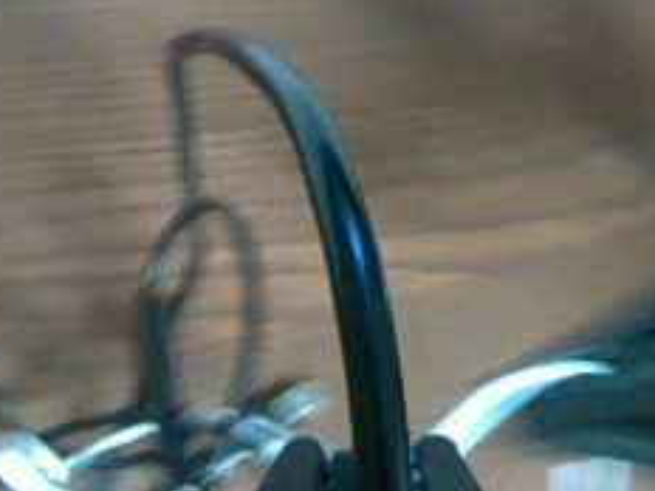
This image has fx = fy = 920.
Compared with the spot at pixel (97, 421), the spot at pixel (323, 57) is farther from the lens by 0.079 m.
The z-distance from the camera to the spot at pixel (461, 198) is 0.458 m.
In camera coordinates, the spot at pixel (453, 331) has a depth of 0.439 m.
